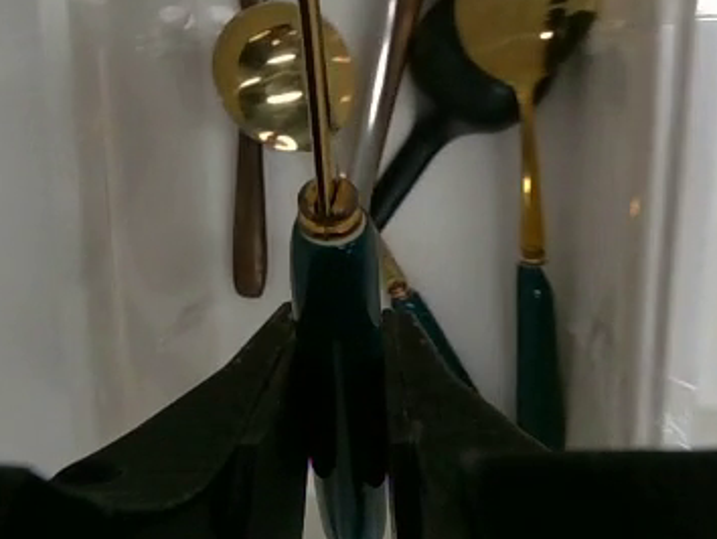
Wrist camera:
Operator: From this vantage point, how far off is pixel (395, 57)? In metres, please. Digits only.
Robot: 0.241
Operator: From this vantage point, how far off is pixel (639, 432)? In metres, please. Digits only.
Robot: 0.183
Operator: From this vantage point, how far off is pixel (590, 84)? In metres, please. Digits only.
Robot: 0.227
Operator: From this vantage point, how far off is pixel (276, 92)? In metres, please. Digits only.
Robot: 0.224
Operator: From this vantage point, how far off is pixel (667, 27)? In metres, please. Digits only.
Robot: 0.159
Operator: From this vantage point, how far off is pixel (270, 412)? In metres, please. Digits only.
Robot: 0.094
